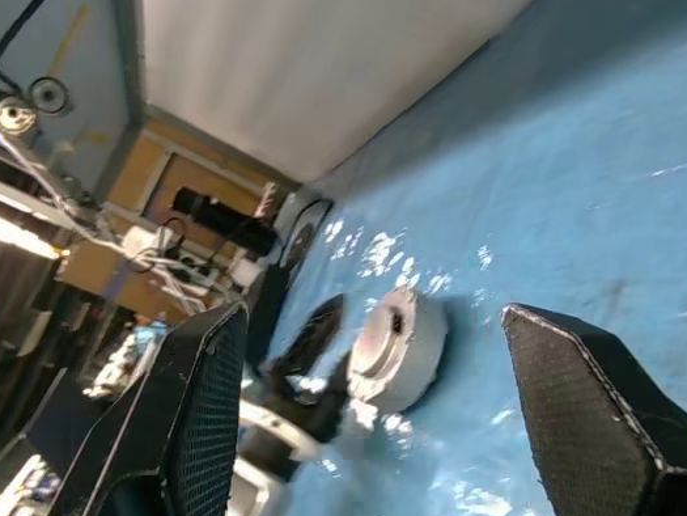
the point at <463, 274> observed depth (inches) ... 15.1
extra depth of the point at <227, 317> over the point at <630, 493> (inches) ... 1.0
range to the point at <370, 231> (inches) ... 24.2
the point at <408, 442> z distance from camera (inches) ... 13.1
nearer item, the point at <531, 297> vs the point at <520, 341> ... point at <520, 341>
true distance the point at <227, 317> to the point at <531, 297> (inches) ... 9.8
